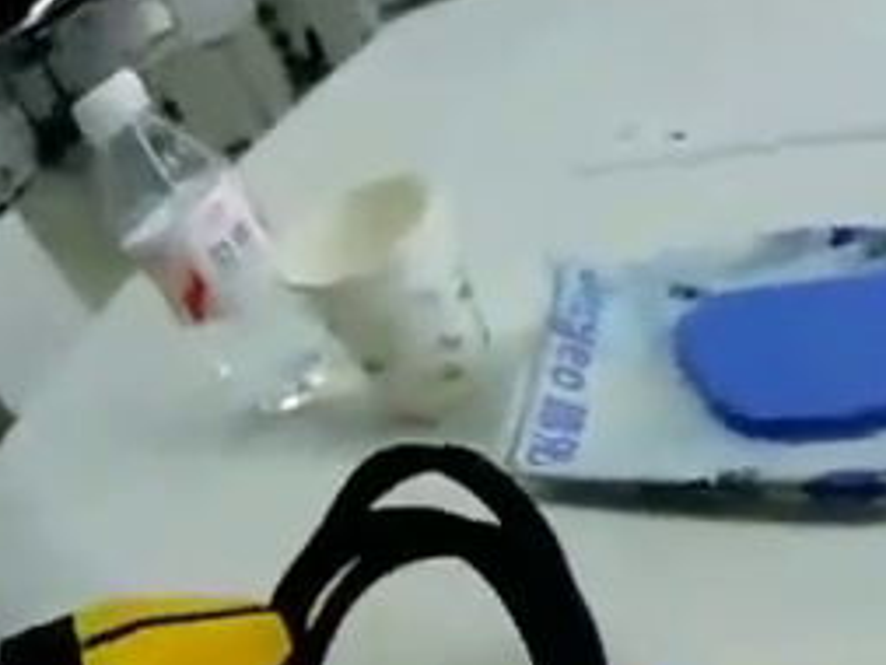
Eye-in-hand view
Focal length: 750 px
Q1. Hit the blue lid from its left side, as seen in the image: would it move toward the picture's middle?
A1. no

Q2. Tap the blue lid on its right side, camera view. Does the blue lid end up closer or farther, relative to the white paper cup?
A2. closer

